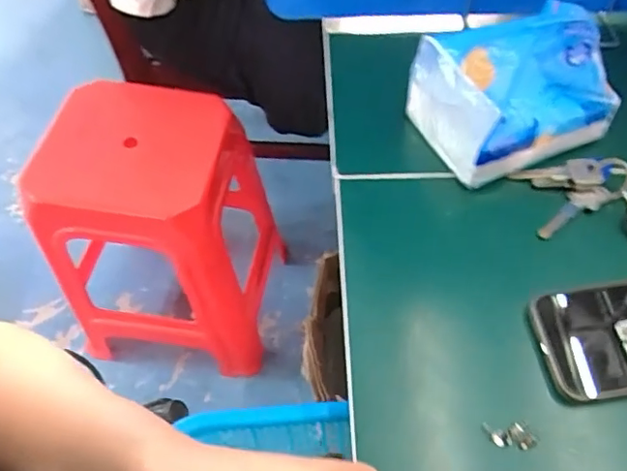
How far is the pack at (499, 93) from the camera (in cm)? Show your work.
Edges: (410, 121), (603, 62)
Physical size ~ 15.5 cm
Apparent size = sqrt((603 - 410)**2 + (121 - 62)**2) = 202 px
Focal length ~ 540 px
Distance from the camera = focal length * physical size / apparent size = 540 * 15.5 / 202 = 41.4 cm
